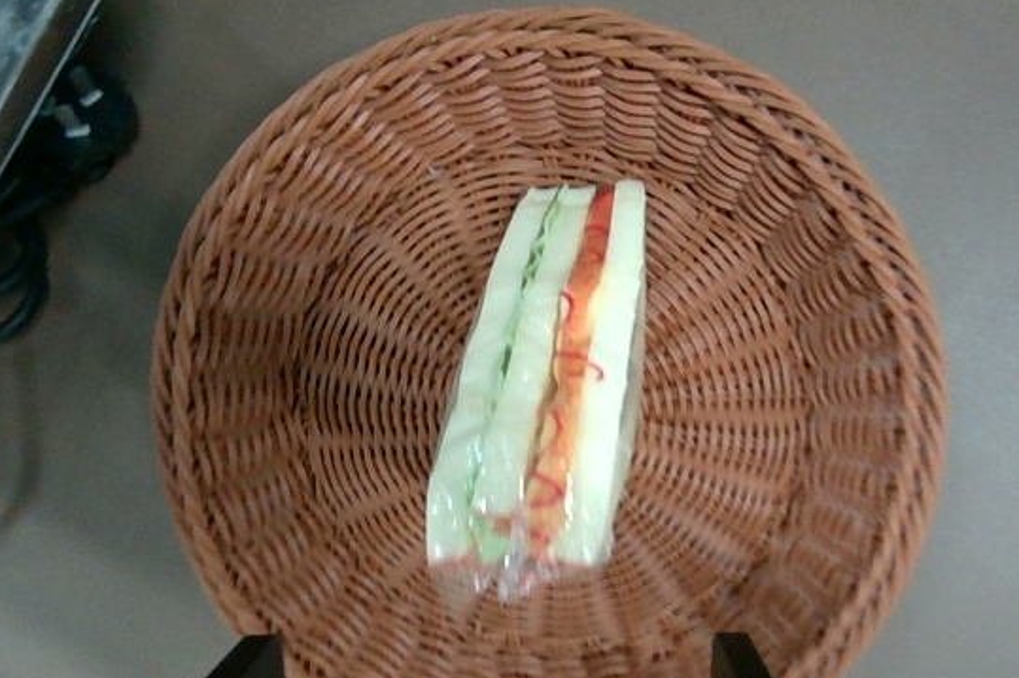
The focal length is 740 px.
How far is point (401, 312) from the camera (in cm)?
30.2
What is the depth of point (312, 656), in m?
0.30
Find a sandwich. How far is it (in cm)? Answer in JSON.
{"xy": [545, 391], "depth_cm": 22.0}
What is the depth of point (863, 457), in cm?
27.8
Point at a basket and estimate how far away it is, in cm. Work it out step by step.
Pixel: (815, 406)
Endpoints: (208, 590), (885, 206)
Apparent size = √((885 - 208)² + (590 - 206)²) = 778 px
Actual size ≈ 29.1 cm
Depth = focal length · actual size / apparent size = 740 · 29.1 / 778 = 27.7 cm
